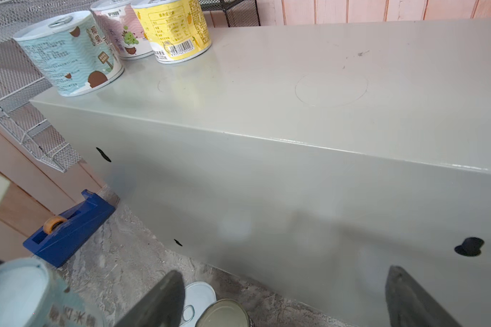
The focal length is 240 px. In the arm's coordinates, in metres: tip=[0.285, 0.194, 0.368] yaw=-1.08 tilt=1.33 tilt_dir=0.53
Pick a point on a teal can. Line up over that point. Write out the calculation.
Teal can: at (12, 310)
Going straight down, the gripper lands at: (281, 291)
Offset right in the image ≈ -0.157 m
Offset up in the image ≈ 0.008 m, after correcting for the viewing angle (in raw pixels, the point is below the landing spot)
Image right, in the arm's axes = (cos(yaw), sin(yaw)) = (cos(-1.08), sin(-1.08)) = (0.471, -0.882)
Image up, in the arm's axes = (-sin(yaw), cos(yaw)) = (0.882, 0.471)
Move = offset right × image right + offset up × image up = -0.157 × (0.471, -0.882) + 0.008 × (0.882, 0.471) = (-0.067, 0.142) m
Target = tip + move = (0.285, 0.194) + (-0.067, 0.142) = (0.218, 0.336) m
Distance to move = √((-0.067)² + 0.142²) = 0.157 m
Lined up already (within 0.02 m)? 0.157 ≥ 0.02, so no
